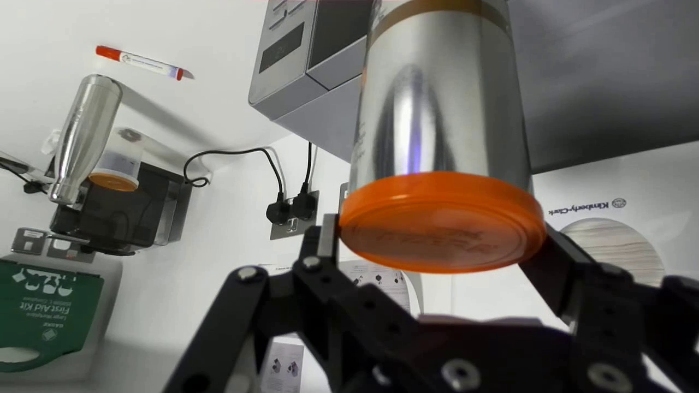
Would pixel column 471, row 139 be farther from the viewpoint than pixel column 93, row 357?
nope
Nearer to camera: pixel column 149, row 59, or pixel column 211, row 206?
pixel column 149, row 59
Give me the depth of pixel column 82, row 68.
~71.5 cm
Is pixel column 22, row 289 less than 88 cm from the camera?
nope
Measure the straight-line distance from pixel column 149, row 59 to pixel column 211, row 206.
~50.4 cm
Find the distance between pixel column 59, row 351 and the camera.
~131.0 cm
